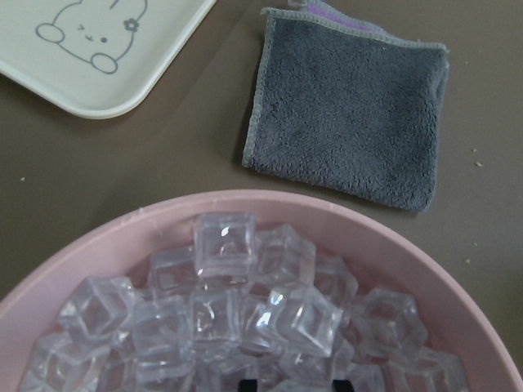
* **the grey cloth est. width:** 120 mm
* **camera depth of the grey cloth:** 251 mm
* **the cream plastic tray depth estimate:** 247 mm
